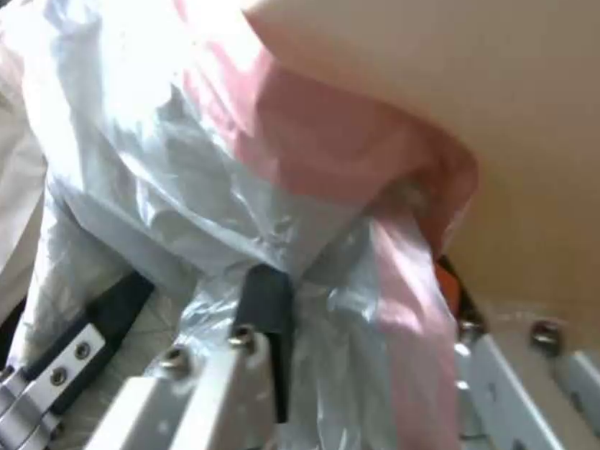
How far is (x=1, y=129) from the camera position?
0.385 metres

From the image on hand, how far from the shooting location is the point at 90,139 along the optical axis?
112mm

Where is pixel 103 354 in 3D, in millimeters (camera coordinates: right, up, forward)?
(-83, -41, 151)

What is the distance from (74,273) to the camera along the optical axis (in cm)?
15.3

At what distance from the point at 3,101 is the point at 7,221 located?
9.7cm

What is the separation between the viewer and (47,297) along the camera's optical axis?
151 mm

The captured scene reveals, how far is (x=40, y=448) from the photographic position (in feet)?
0.437

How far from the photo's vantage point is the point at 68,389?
0.143m

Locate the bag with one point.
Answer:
(208, 187)

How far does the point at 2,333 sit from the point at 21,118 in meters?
0.182

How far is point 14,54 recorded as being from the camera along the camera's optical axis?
0.450 m

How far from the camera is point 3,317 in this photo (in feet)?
1.335

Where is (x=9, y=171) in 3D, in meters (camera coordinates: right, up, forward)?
(-0.317, 0.044, 0.396)

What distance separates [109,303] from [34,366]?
0.031 m
